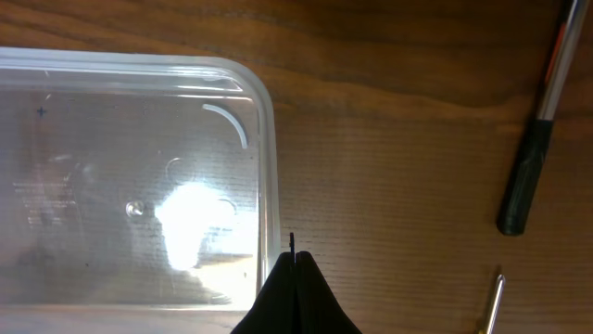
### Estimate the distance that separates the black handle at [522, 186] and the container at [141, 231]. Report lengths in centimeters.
26.8

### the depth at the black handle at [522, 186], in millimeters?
204

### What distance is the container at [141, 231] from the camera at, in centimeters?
21.3

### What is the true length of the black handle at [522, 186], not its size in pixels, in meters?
0.082

